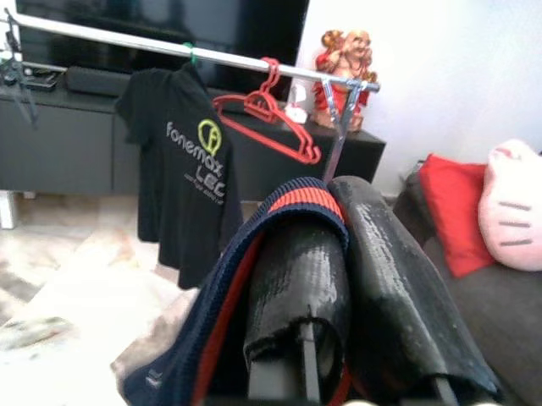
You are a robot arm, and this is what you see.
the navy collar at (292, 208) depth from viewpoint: 64 mm
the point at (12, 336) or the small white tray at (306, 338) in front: not visible
